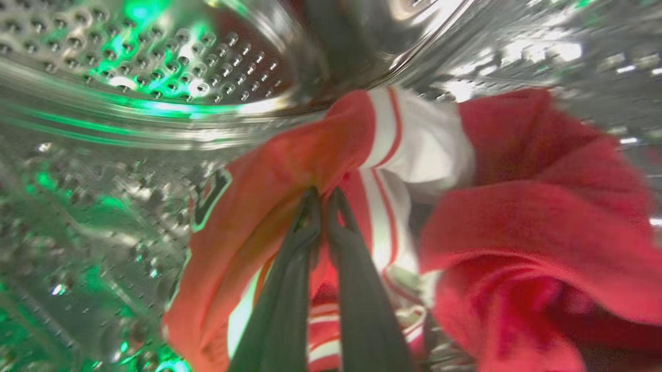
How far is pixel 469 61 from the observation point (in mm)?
271

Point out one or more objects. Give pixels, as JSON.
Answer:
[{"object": "drum", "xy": [155, 67]}]

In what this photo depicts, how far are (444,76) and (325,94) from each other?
14.2 centimetres

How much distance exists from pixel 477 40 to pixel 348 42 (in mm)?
136

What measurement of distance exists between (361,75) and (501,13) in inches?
5.99

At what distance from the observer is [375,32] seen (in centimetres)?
27.1

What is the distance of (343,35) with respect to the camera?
0.874ft

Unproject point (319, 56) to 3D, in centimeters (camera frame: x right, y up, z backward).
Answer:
(-1.0, 13.8, -28.3)

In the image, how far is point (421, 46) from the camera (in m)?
0.288

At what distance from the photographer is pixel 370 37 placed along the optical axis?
10.84 inches

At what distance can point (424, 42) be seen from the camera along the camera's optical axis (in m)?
0.285

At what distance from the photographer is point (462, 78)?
27.8 centimetres

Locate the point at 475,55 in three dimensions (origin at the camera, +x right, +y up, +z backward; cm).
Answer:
(15.8, 13.4, -26.7)

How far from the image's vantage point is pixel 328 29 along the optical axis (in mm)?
257
